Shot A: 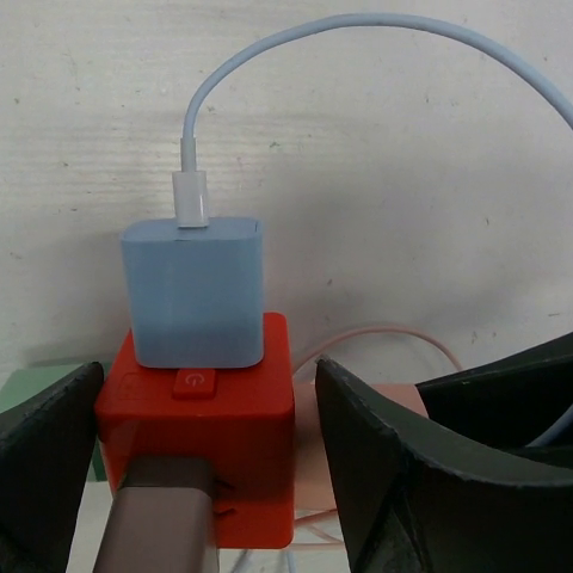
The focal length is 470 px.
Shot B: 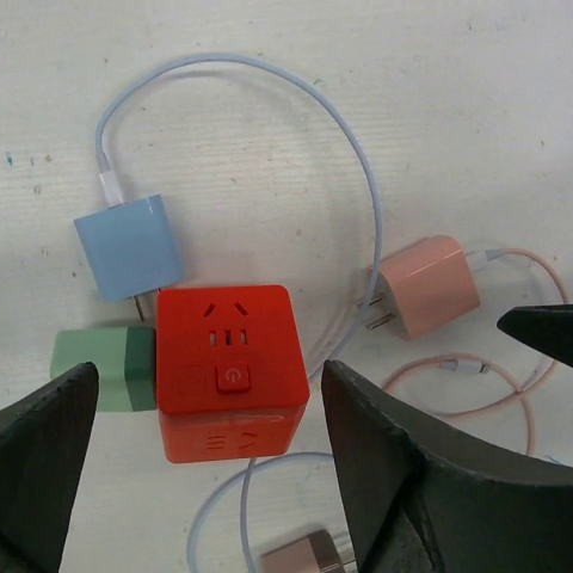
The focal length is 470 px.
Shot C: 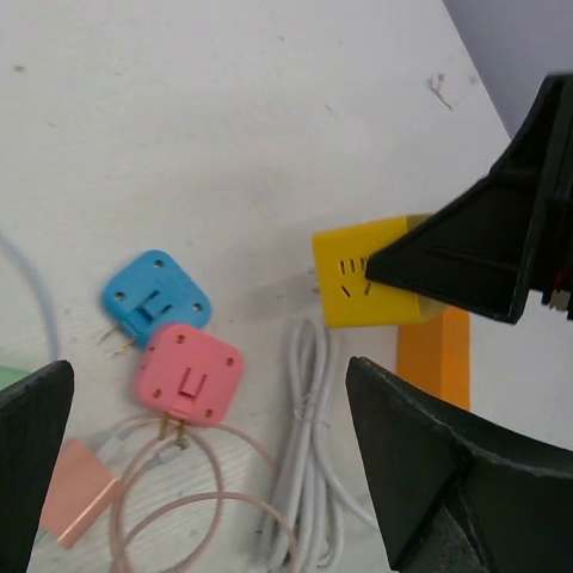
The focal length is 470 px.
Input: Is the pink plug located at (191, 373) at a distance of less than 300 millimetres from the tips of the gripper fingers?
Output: yes
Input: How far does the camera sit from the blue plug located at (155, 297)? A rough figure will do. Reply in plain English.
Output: The depth is 308 millimetres.
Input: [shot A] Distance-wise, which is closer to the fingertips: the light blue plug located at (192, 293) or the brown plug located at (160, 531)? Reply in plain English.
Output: The light blue plug is nearest.
